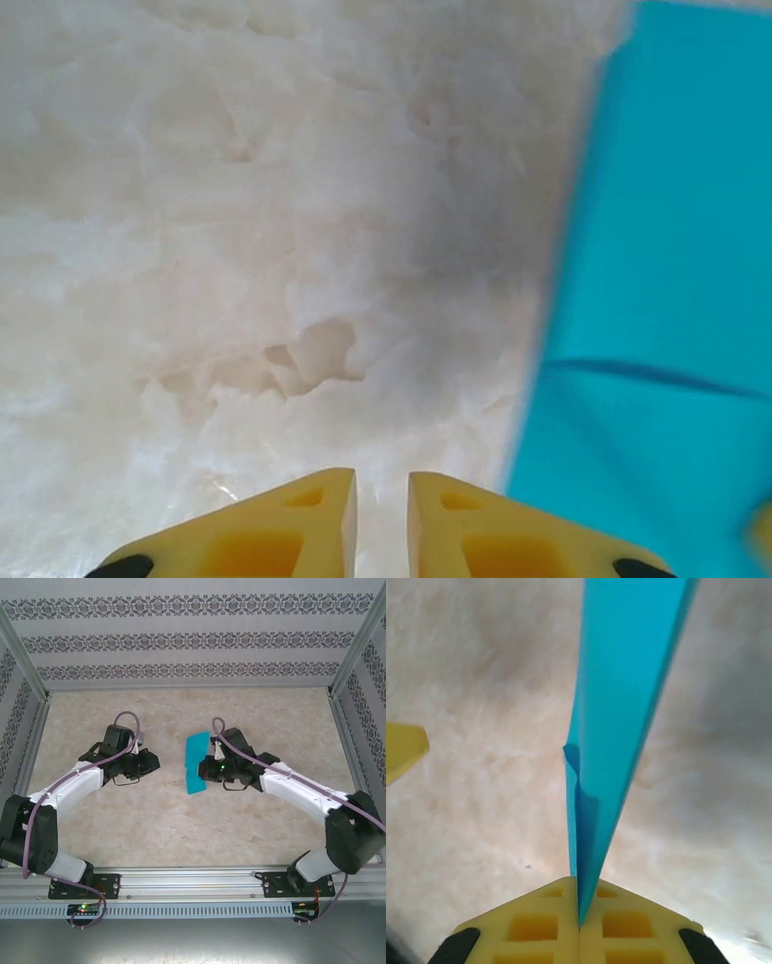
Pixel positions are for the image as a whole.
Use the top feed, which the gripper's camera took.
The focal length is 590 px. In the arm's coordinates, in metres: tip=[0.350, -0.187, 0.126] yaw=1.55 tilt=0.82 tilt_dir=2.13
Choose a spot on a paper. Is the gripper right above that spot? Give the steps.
Paper: pixel (716, 266)
Going straight down, the gripper lands at: (139, 385)
Gap right in the picture ~ 0.107 m
Gap up in the picture ~ 0.037 m
Picture right, in the arm's axes = (cos(yaw), sin(yaw)) = (cos(1.55), sin(1.55)) = (0.021, 1.000)
Picture up, in the arm's axes = (-sin(yaw), cos(yaw)) = (-1.000, 0.021)
Move = gap right * picture right + gap up * picture up = 0.107 * (0.021, 1.000) + 0.037 * (-1.000, 0.021) = (-0.035, 0.108) m
Goal = tip + move = (0.350, -0.187) + (-0.035, 0.108) = (0.315, -0.079) m
Distance to move = sqrt((-0.035)**2 + 0.108**2) = 0.114 m
Lined up (within 0.02 m)? 0.114 >= 0.02, so no
